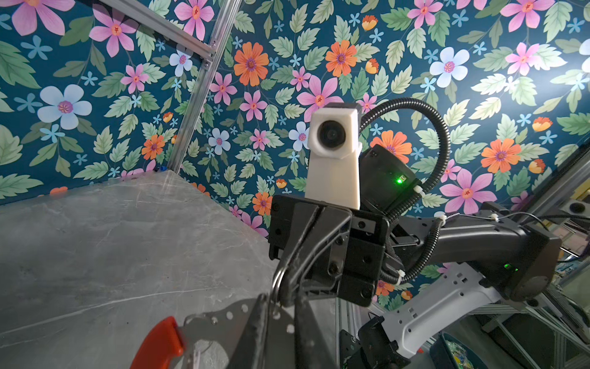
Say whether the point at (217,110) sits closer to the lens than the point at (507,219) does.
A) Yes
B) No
B
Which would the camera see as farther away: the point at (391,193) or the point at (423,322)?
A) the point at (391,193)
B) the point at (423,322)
B
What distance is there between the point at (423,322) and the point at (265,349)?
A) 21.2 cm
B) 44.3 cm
B
